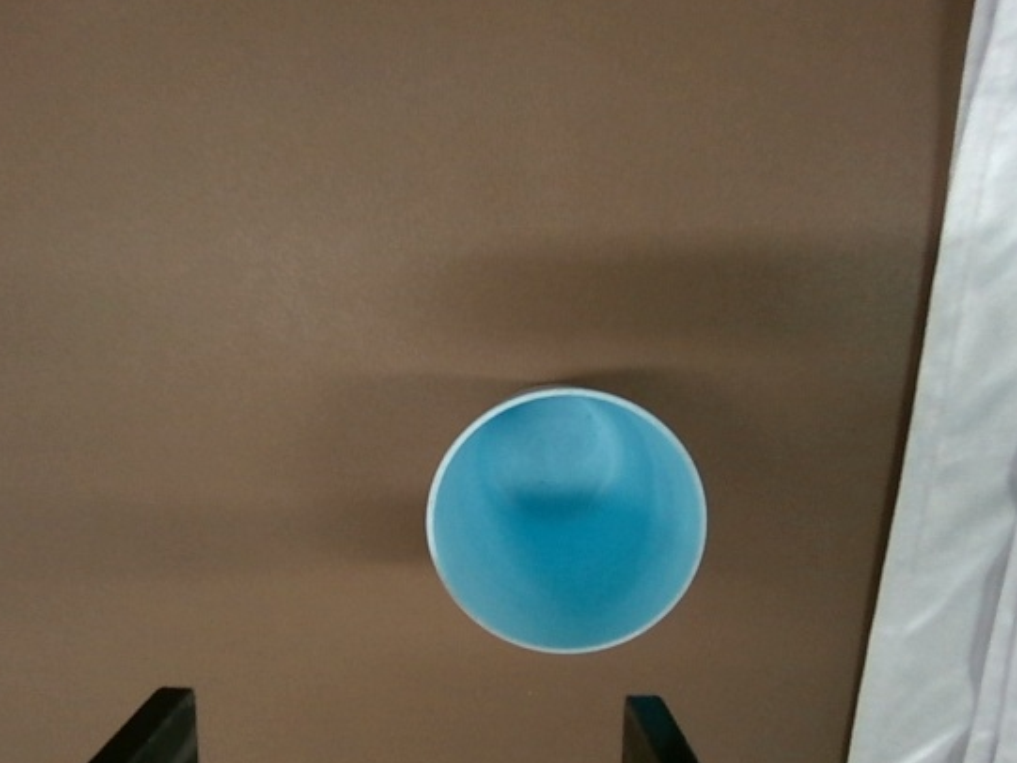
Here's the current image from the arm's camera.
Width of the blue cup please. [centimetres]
7.8
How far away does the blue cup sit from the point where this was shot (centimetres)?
28.3
